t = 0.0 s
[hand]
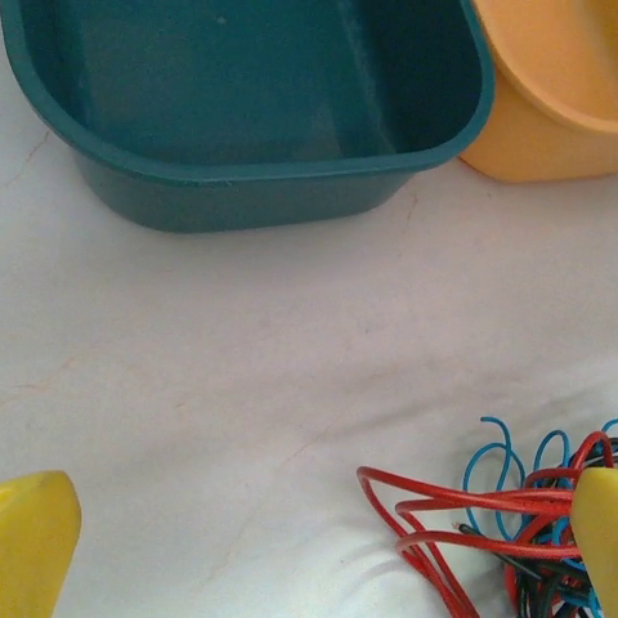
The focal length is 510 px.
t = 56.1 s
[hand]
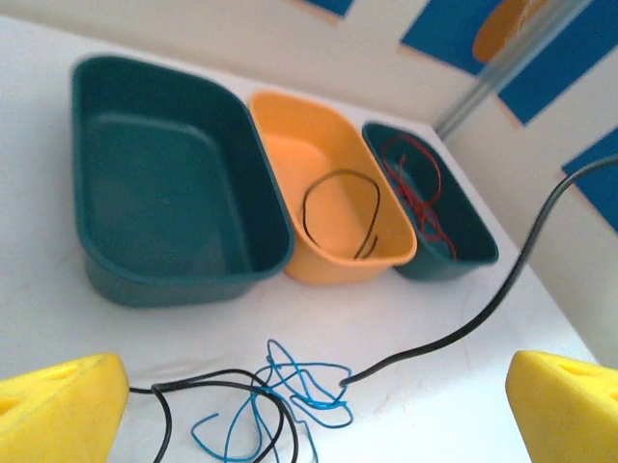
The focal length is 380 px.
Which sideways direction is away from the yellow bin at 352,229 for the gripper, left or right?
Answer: left
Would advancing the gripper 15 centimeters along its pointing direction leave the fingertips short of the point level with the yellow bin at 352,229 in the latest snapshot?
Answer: yes
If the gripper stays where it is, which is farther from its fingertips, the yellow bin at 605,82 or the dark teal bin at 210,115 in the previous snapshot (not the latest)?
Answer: the yellow bin
